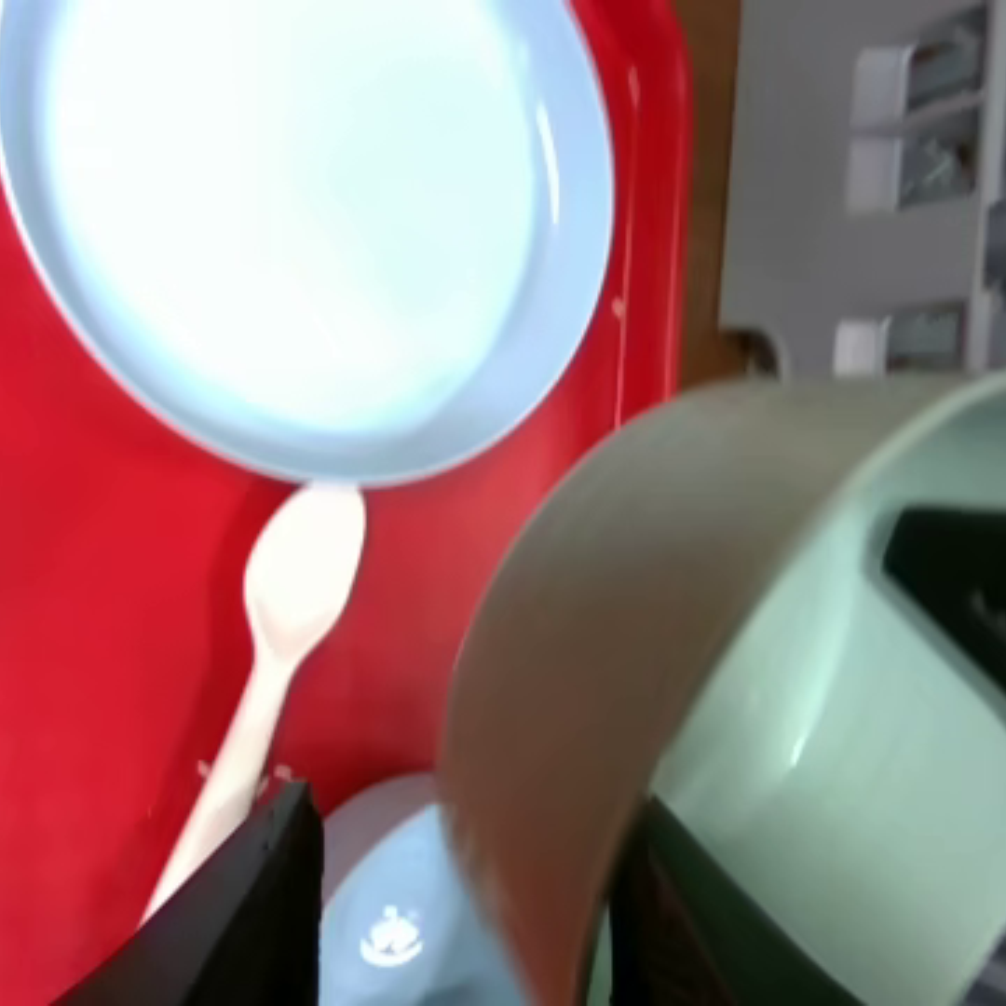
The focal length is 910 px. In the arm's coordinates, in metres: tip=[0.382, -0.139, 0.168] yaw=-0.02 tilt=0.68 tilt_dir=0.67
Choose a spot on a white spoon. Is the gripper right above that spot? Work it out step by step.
White spoon: at (311, 540)
Where the gripper would land: (461, 826)
Gap right in the picture ≈ 0.051 m (measured in the arm's xy plane; from this camera angle, the point appears left of the landing spot)
Gap up in the picture ≈ 0.016 m
Picture right, in the arm's axes = (cos(yaw), sin(yaw)) = (cos(-0.02), sin(-0.02)) = (1.000, -0.020)
Picture up, in the arm's axes = (-sin(yaw), cos(yaw)) = (0.020, 1.000)
Move = gap right · picture right + gap up · picture up = 0.051 · (1.000, -0.020) + 0.016 · (0.020, 1.000) = (0.051, 0.015) m
Goal = tip + move = (0.382, -0.139) + (0.051, 0.015) = (0.433, -0.124) m
Length of the move = √(0.051² + 0.015²) = 0.053 m
Lined up (within 0.02 m)? 0.053 ≥ 0.02, so no
